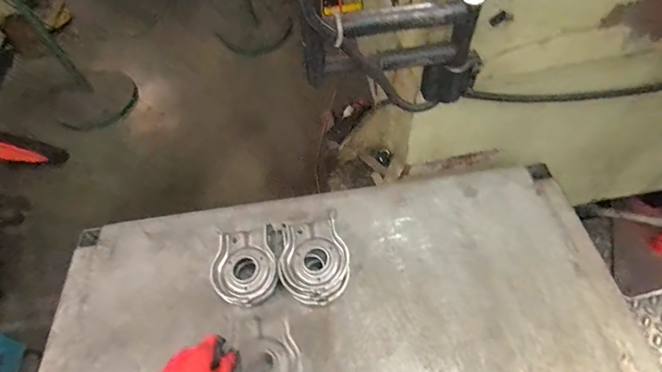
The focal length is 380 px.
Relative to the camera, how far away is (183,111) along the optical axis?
2121mm

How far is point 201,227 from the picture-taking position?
70.4 cm

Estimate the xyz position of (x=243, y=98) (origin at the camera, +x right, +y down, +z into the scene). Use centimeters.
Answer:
(-47.7, -47.7, 208.8)

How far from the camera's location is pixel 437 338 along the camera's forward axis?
57.4 cm

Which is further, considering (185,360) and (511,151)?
(511,151)

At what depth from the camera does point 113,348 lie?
596mm

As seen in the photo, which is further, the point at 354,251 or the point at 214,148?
the point at 214,148

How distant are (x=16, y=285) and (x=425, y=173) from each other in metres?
1.633

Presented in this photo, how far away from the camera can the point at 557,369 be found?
20.98 inches

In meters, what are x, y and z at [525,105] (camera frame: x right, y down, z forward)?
(0.350, -0.146, 0.689)

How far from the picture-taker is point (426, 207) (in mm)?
683

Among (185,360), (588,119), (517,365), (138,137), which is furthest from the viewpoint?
(138,137)

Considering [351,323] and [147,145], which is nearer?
[351,323]

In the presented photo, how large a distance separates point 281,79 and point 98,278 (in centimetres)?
158.4

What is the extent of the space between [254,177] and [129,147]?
2.246 ft

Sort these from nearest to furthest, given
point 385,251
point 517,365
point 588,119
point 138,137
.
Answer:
point 517,365, point 385,251, point 588,119, point 138,137

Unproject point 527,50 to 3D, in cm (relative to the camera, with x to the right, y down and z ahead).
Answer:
(27.8, -19.2, 54.3)

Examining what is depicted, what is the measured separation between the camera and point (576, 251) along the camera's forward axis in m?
0.629

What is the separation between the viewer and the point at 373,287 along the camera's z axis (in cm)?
62.2

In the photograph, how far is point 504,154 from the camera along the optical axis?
2.588 ft

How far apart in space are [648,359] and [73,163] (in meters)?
2.209

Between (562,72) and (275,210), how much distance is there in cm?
53.0

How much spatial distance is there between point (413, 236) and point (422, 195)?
8.1cm
